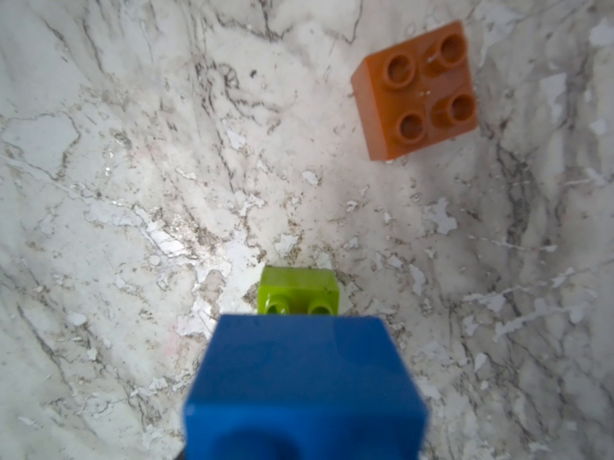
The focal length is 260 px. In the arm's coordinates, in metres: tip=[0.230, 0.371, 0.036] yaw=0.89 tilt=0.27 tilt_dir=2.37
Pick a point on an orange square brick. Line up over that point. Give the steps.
Orange square brick: at (411, 82)
Spot straight below the gripper: (287, 328)
Offset right in the picture ≈ 0.039 m
Offset up in the picture ≈ 0.096 m
Picture right, in the arm's axes = (cos(yaw), sin(yaw)) = (cos(0.89), sin(0.89)) = (0.629, 0.777)
Picture up, in the arm's axes = (-sin(yaw), cos(yaw)) = (-0.777, 0.629)
Move = offset right × picture right + offset up × picture up = 0.039 × (0.629, 0.777) + 0.096 × (-0.777, 0.629) = (-0.050, 0.091) m
Goal = tip + move = (0.230, 0.371) + (-0.050, 0.091) = (0.180, 0.462) m
Length of the move = √((-0.050)² + 0.091²) = 0.104 m
Already lined up (within 0.02 m)? 0.104 ≥ 0.02, so no
